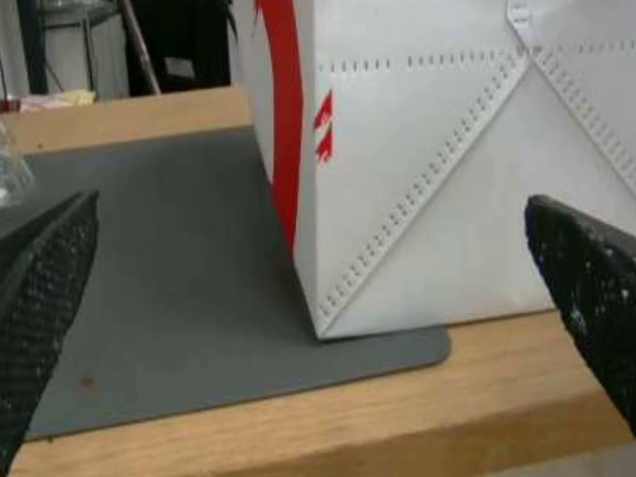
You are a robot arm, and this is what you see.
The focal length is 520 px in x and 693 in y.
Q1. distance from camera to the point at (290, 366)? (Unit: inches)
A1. Roughly 8.7 in from the viewpoint.

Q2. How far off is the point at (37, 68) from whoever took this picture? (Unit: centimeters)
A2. It's about 131.4 cm away.

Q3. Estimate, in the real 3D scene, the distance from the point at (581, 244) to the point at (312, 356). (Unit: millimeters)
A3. About 134 mm apart.

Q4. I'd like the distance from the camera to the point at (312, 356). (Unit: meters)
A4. 0.224 m.

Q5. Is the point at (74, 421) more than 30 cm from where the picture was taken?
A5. no

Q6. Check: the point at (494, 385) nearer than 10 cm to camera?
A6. no

